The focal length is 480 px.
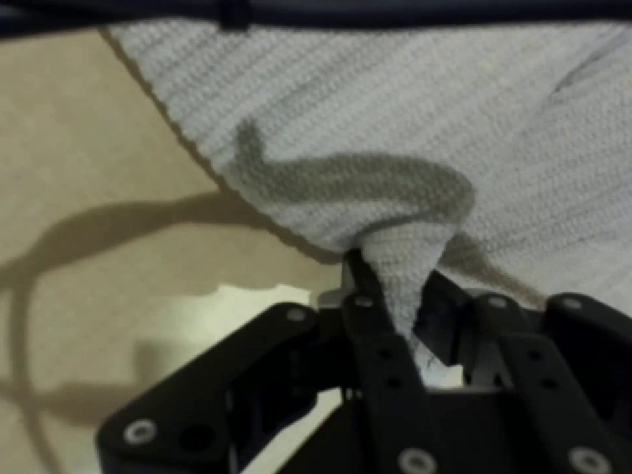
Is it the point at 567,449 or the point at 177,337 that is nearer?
the point at 567,449

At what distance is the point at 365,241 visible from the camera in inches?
6.35

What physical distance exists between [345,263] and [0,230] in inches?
4.18

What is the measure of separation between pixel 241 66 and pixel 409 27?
5.3cm

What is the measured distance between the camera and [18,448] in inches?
6.60

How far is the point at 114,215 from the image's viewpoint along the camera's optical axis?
5.79 inches

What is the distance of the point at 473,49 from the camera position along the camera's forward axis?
0.153 metres

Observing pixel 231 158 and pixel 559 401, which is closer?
pixel 559 401

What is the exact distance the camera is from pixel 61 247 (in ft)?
0.480

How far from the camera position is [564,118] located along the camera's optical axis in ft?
0.541

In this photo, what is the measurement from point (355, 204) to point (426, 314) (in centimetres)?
4.2

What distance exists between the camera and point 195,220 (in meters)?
0.154

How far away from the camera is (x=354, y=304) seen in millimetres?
129

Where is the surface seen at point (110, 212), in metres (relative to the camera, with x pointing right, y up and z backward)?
(-0.063, 0.008, -0.146)

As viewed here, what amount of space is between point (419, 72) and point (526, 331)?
0.279ft

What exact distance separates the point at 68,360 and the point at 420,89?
146mm

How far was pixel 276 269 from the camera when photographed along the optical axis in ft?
0.551

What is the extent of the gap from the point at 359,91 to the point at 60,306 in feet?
0.385

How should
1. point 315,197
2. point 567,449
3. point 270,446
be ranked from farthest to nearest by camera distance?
point 315,197, point 270,446, point 567,449

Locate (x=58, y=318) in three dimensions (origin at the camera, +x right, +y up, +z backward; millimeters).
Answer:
(-84, -26, -154)

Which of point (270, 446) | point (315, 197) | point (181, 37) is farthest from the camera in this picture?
point (315, 197)

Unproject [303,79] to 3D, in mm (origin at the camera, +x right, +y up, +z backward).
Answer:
(-4, 48, -148)
